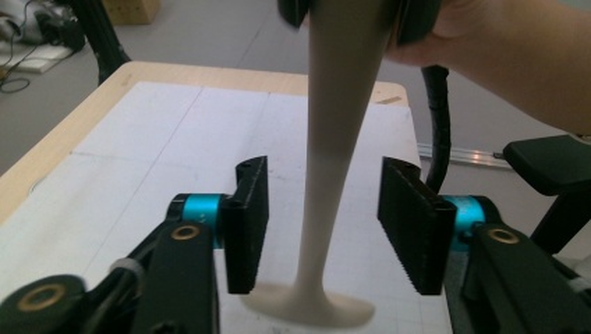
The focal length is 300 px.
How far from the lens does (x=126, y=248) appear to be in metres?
0.338

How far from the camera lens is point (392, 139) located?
468 millimetres

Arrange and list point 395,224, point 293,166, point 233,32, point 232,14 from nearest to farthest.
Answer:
1. point 395,224
2. point 293,166
3. point 233,32
4. point 232,14

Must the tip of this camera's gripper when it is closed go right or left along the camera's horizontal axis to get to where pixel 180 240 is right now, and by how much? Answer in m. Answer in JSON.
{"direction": "left", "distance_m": 0.035}

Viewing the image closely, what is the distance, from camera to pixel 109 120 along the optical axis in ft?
1.608

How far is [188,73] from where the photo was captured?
0.609m

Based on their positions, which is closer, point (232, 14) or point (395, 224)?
point (395, 224)

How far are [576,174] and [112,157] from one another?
61.1 cm

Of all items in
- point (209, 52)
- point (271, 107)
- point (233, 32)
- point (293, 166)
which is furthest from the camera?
point (233, 32)

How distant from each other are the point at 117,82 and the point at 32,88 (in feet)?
5.262

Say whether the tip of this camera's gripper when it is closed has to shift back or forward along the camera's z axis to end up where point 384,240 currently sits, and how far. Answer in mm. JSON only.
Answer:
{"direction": "forward", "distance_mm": 235}

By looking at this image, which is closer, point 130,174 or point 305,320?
point 305,320

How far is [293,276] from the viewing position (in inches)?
12.54

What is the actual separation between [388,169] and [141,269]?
94 mm

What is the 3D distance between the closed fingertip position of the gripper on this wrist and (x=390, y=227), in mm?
34

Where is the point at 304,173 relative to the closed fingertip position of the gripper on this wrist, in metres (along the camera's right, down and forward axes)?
(0.003, 0.001, 0.305)

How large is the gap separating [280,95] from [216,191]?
23.3 cm

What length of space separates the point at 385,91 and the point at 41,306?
59.3 centimetres

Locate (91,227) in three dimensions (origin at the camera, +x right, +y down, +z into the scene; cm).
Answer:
(-24.2, 7.2, 35.5)

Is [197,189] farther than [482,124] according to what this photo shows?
No

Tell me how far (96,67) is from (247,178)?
2220 mm

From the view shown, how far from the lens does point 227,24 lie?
2.299m

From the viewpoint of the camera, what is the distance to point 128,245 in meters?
0.340

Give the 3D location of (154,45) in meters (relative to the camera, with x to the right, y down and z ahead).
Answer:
(-0.961, -0.828, 2.039)

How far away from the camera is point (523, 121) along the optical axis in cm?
158.4

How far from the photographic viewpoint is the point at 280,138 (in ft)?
1.527

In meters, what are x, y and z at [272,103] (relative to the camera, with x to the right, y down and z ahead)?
(-0.040, -0.110, 0.527)
